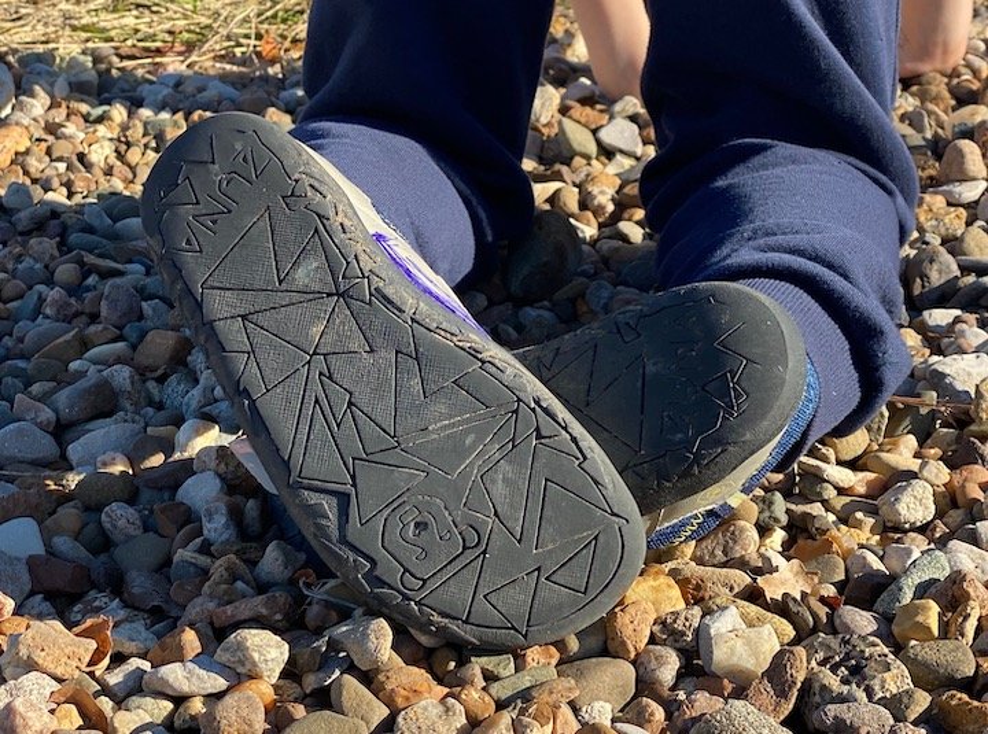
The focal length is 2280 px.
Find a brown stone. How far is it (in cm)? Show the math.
Pixel: (406, 688)
Endpoints: (371, 686), (448, 689)
Span in the image = √((448 − 371)² + (689 − 686)²) = 77 px
Real span ≈ 2.2 cm
Distance = focal length × real span / span in the image = 2280 × 2.2 / 77 = 65.1 cm
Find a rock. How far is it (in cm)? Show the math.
Pixel: (850, 671)
Endpoints: (807, 675), (904, 667)
Span in the image = √((904 − 807)² + (675 − 667)²) = 97 px
Real span ≈ 2.9 cm
Distance = focal length × real span / span in the image = 2280 × 2.9 / 97 = 68.2 cm
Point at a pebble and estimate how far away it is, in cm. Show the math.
Pixel: (190, 678)
Endpoints: (142, 682), (236, 675)
Span in the image = √((236 − 142)² + (682 − 675)²) = 94 px
Real span ≈ 2.8 cm
Distance = focal length × real span / span in the image = 2280 × 2.8 / 94 = 67.9 cm
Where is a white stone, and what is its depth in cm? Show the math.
Pixel: (743, 653)
Endpoints: (708, 671), (777, 637)
Span in the image = √((777 − 708)² + (671 − 637)²) = 77 px
Real span ≈ 2.3 cm
Distance = focal length × real span / span in the image = 2280 × 2.3 / 77 = 68.1 cm
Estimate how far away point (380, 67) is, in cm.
89.9
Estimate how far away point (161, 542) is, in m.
0.754
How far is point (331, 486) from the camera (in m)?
0.667
